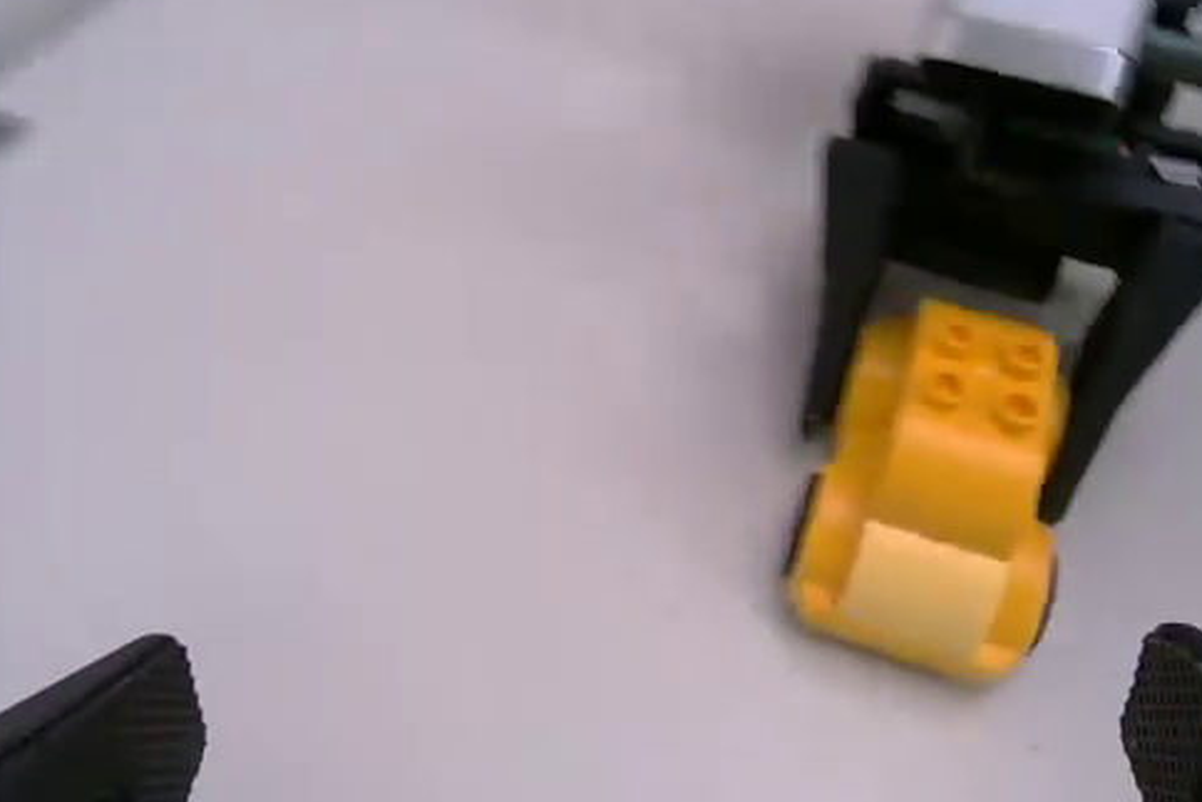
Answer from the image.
The true width of the car is five centimetres.
The object referred to as the car is roughly nine centimetres long.
